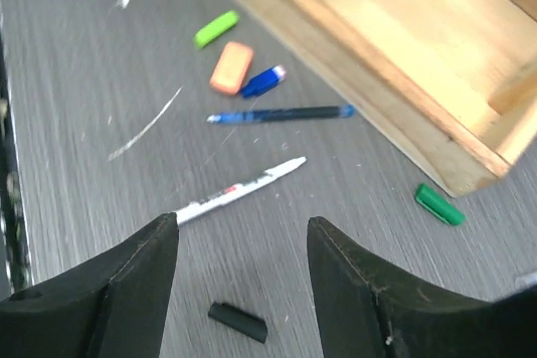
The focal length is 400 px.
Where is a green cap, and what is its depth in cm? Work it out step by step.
Position in the image: (427, 197)
Opposite edges: (417, 189), (459, 223)
Size in pixels = √((459 - 417)² + (223 - 189)²) = 54 px
Actual size ≈ 4.2 cm
Distance = focal length · actual size / size in pixels = 400 · 4.2 / 54 = 31.1 cm
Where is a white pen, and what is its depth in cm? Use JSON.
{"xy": [195, 209], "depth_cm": 27.9}
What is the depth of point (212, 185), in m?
0.30
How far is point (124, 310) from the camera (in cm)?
8.7
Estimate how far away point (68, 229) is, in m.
0.27
